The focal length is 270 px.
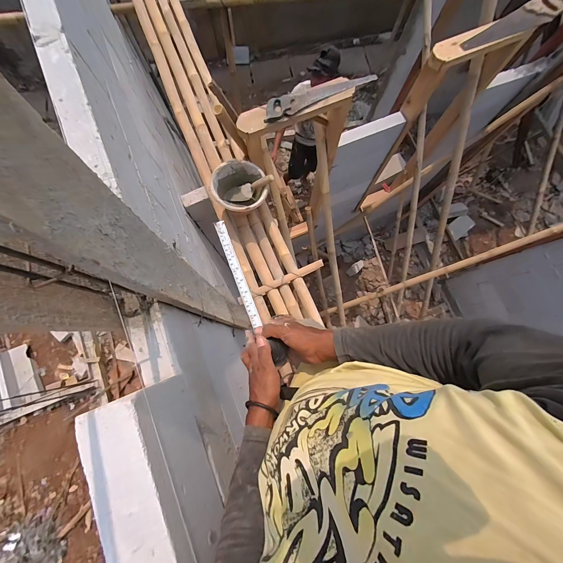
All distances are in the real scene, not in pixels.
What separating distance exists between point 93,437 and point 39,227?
25.5 centimetres

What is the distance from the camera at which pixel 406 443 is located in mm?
187

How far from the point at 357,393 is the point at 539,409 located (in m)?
0.163

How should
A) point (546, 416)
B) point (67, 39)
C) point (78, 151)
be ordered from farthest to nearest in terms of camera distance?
point (67, 39), point (78, 151), point (546, 416)

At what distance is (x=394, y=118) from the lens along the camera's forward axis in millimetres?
1726

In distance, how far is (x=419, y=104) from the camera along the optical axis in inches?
61.19

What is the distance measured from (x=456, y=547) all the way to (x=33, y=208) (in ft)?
1.266

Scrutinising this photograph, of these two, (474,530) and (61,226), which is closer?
(474,530)

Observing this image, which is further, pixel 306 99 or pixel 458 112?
pixel 458 112

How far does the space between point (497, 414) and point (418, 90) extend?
6.154 ft

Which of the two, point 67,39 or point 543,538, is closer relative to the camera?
point 543,538

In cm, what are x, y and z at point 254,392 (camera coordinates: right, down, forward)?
(-4.4, 17.8, 43.9)

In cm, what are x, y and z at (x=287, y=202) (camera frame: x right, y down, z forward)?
(6.3, -79.4, 273.9)

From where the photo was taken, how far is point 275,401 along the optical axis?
1.405 feet

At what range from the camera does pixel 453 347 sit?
346 millimetres

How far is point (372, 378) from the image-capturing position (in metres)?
0.365

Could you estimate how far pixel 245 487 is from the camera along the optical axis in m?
0.367

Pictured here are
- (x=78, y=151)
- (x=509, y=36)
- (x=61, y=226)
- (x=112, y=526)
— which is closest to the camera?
(x=61, y=226)

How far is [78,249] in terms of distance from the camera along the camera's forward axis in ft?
0.987

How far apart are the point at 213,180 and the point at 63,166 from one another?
103.1 cm

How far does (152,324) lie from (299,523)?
1.477ft

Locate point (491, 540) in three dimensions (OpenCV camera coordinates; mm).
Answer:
(98, 122, 128)

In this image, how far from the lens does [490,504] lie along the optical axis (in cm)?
13.8
